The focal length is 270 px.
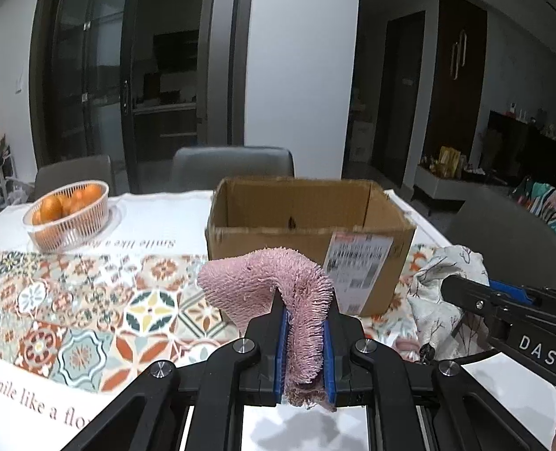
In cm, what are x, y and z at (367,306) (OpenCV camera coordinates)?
(11.9, 11.0, 33.8)

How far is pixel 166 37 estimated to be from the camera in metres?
2.659

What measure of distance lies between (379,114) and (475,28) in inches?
70.18

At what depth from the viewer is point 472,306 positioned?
0.117 m

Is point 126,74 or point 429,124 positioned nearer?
point 126,74

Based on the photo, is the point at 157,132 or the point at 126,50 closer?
the point at 126,50

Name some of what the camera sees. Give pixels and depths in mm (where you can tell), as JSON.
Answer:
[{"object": "fruit basket", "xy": [69, 214]}, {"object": "cardboard box", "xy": [307, 230], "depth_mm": 271}]

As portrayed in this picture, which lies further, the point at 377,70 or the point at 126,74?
the point at 377,70

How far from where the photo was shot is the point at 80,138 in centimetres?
141.1

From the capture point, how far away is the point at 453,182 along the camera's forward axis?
2043 millimetres

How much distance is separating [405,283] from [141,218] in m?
0.581

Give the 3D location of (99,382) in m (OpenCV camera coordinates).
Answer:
(-0.223, 0.187, 0.236)

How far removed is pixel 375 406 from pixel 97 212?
63.2 cm

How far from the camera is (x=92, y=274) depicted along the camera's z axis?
40.6 cm

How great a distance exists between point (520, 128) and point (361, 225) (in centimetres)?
321.5

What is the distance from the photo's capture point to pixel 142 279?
411 mm

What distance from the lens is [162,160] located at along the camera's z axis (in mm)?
3253

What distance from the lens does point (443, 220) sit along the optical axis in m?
2.131
